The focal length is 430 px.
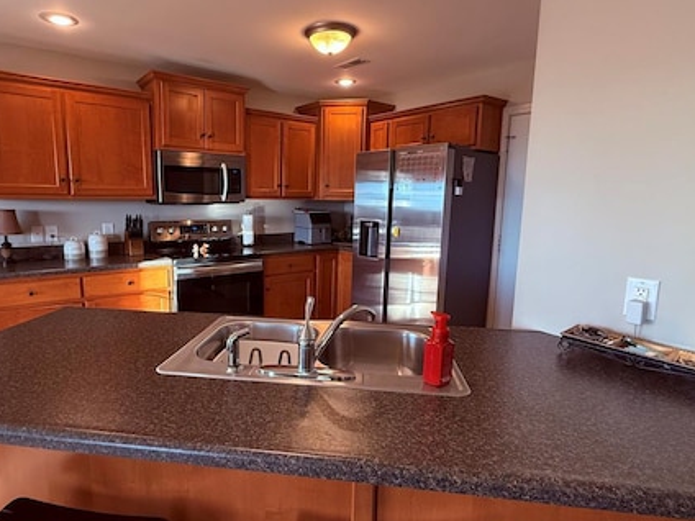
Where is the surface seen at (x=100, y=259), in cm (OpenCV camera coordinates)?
(-184, -1, 301)

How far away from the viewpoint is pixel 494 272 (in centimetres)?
375

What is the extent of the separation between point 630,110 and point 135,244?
322 centimetres

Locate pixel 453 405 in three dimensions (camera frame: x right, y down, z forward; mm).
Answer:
(226, 320, 983)

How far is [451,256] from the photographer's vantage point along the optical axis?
313cm

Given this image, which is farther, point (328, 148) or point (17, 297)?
point (328, 148)

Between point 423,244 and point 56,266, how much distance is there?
2543mm

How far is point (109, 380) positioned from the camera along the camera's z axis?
100cm

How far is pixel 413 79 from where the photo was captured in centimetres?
392

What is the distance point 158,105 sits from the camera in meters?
3.08

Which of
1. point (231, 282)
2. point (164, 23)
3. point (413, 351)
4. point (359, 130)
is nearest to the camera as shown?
point (413, 351)

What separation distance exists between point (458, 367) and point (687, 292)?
0.65 meters

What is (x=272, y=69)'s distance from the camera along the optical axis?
347 cm

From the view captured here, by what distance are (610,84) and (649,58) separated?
0.34 feet

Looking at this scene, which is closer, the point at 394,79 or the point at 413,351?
the point at 413,351

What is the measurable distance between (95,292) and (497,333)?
2.57 metres

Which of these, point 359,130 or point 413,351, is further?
point 359,130

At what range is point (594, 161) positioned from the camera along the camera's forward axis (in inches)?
55.6

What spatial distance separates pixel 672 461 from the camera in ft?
2.69

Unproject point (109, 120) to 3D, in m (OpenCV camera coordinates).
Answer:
(-1.73, -1.01, 2.94)

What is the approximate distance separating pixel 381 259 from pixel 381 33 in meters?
1.59

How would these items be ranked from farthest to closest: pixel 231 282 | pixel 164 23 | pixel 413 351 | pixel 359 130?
pixel 359 130 > pixel 231 282 > pixel 164 23 > pixel 413 351

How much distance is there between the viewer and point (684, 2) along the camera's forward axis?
4.01 feet
